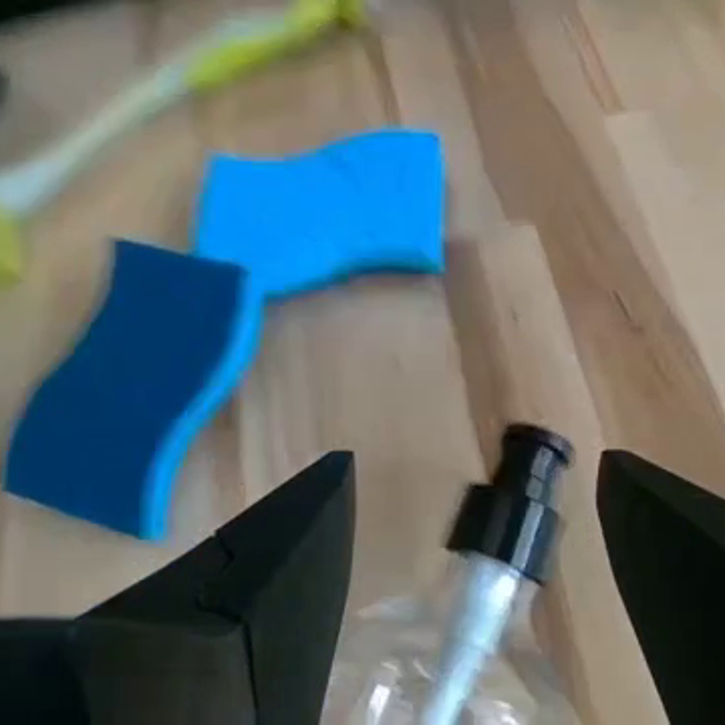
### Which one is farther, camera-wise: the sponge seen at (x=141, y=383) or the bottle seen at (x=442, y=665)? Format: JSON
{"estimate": "sponge"}

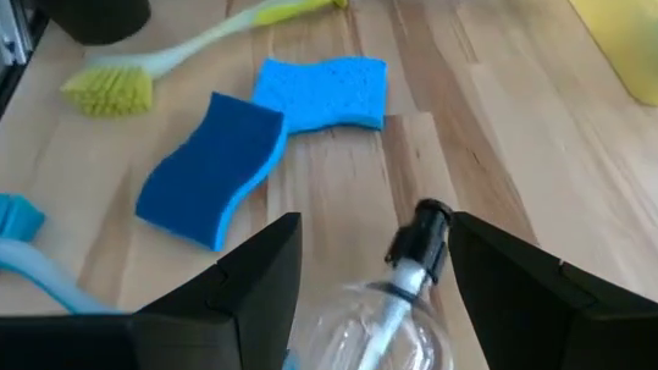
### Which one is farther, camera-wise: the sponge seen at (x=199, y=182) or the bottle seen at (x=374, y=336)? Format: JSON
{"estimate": "sponge"}

